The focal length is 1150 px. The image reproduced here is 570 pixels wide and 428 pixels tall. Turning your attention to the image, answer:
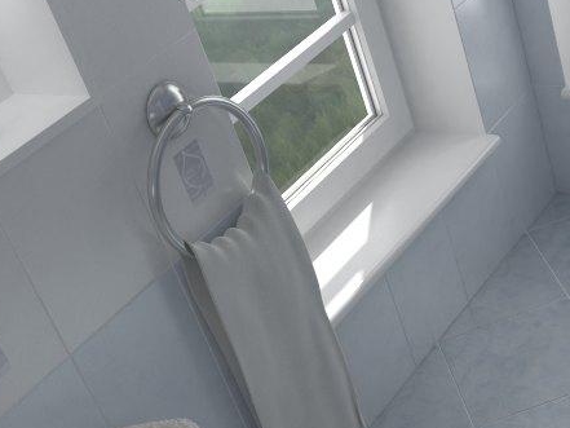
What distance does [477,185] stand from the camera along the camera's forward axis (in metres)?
2.78

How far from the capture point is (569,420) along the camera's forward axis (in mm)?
2335

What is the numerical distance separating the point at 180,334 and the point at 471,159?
0.96m

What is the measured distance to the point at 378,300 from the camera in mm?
2511

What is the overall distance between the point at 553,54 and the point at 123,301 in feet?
4.62

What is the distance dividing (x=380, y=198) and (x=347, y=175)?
96mm

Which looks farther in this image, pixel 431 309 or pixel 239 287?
pixel 431 309

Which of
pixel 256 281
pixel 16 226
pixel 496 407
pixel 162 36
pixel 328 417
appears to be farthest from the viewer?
pixel 496 407

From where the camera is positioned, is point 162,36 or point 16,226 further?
point 162,36

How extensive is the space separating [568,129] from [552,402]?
2.80 feet

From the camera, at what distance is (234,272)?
2.06m

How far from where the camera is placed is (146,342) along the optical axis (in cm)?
201

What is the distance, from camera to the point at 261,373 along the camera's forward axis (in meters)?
2.15

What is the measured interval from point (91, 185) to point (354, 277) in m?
0.74

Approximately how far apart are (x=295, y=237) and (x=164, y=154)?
0.31m

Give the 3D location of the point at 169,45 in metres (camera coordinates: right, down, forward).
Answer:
(-0.19, -0.29, 1.99)

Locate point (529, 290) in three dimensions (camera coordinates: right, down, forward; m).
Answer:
(0.60, 0.19, 2.76)

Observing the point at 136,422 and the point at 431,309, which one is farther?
the point at 431,309

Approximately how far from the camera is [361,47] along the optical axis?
2719mm

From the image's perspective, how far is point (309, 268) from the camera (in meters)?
2.20

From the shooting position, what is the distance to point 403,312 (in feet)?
8.50

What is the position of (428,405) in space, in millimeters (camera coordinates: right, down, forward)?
(319, 426, 2527)

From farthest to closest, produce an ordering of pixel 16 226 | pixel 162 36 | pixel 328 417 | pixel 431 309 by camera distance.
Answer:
pixel 431 309
pixel 328 417
pixel 162 36
pixel 16 226
